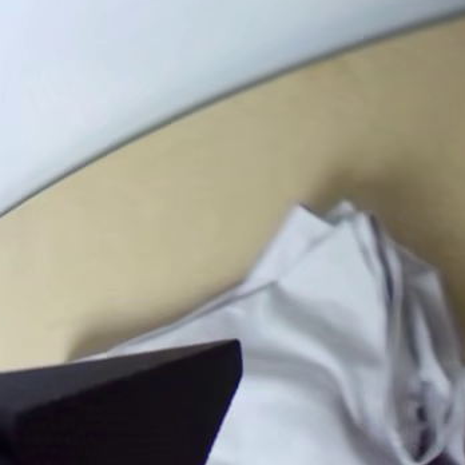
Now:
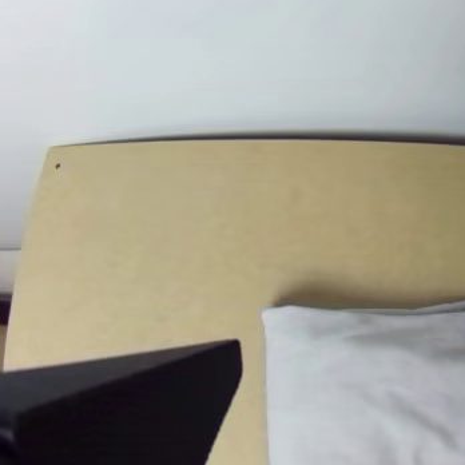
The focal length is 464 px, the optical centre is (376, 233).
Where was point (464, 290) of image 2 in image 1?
[232, 278]
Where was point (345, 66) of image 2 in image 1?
[30, 101]
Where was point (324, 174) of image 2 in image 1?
[77, 211]
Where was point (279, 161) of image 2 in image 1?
[41, 216]
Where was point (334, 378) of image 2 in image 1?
hidden
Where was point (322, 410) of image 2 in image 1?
hidden
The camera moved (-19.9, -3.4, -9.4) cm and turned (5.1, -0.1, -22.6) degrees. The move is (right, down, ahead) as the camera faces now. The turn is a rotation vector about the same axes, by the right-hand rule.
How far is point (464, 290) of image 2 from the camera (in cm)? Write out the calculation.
Match in image 1: (232, 278)
Lens distortion: too large to triangulate
Estimated depth ≈ 43.0 cm
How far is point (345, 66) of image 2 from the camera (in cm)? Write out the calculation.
Match in image 1: (30, 101)
Lens distortion: too large to triangulate
Estimated depth ≈ 40.1 cm
